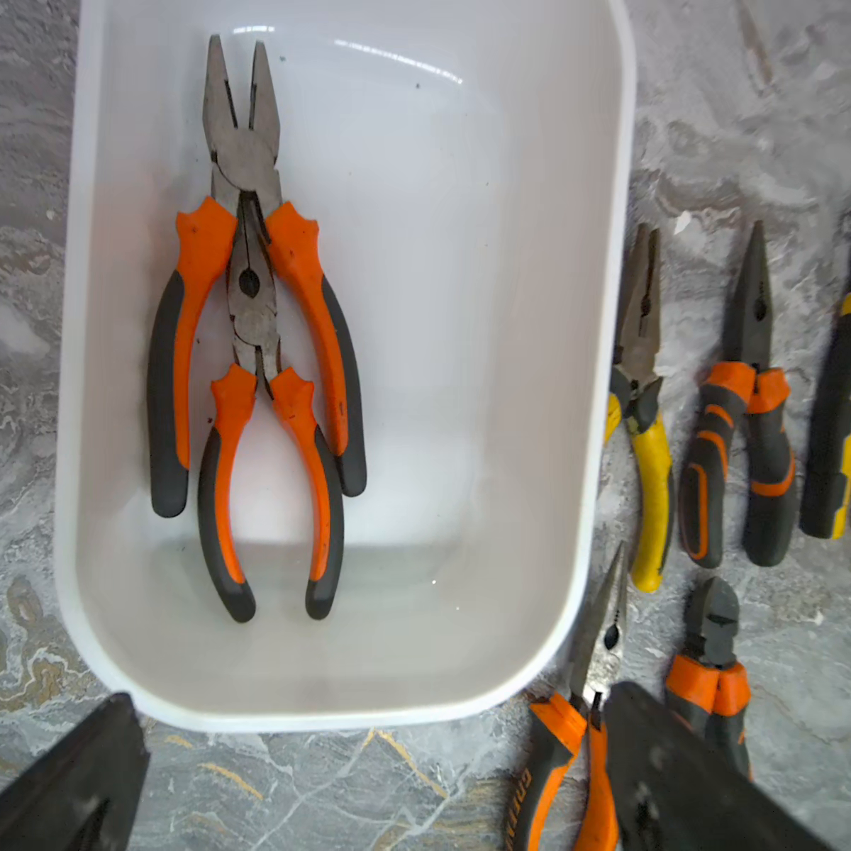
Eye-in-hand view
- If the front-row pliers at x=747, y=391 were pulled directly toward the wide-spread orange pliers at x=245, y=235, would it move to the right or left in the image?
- left
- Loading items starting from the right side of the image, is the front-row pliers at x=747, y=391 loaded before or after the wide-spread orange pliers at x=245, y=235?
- before
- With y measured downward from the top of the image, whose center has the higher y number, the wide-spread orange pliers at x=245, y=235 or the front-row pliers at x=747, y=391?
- the front-row pliers
